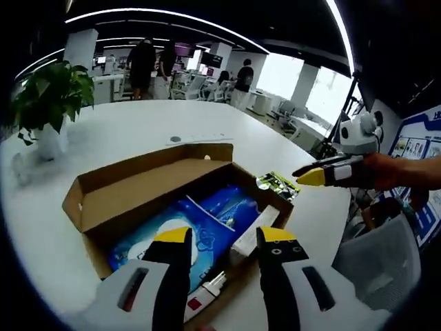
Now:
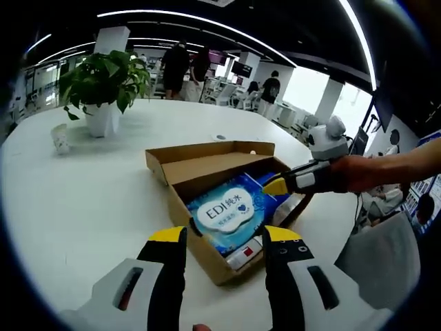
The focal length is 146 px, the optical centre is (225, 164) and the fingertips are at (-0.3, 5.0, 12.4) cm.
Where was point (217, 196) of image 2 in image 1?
[150, 234]
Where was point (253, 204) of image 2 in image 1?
[198, 242]
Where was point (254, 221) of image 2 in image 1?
[199, 267]
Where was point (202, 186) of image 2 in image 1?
[129, 223]
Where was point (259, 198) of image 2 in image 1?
[206, 232]
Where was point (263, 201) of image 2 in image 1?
[212, 236]
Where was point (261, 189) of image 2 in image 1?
[211, 218]
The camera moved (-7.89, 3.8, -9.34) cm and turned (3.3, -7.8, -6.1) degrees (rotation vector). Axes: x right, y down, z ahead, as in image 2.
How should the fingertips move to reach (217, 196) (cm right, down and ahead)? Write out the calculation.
Same point in image 1: (150, 234)
Lens distortion: too large to triangulate
Estimated depth ≈ 27.0 cm
Right of the camera ≈ -1.6 cm
Down from the camera ≈ 6.1 cm
From the fingertips = (right, down, depth) - fingertips = (-1.6, 6.1, 27.0) - (-0.3, 5.0, 12.4) = (-1.3, 1.1, 14.6) cm
If I closed now, would that point be between the fingertips? no
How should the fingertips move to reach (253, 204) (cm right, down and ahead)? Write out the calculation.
Same point in image 1: (198, 242)
Lens distortion: too large to triangulate
Estimated depth ≈ 27.1 cm
Right of the camera ≈ 5.4 cm
Down from the camera ≈ 7.7 cm
From the fingertips = (right, down, depth) - fingertips = (5.4, 7.7, 27.1) - (-0.3, 5.0, 12.4) = (5.7, 2.7, 14.7) cm
If I closed now, would that point be between the fingertips? no
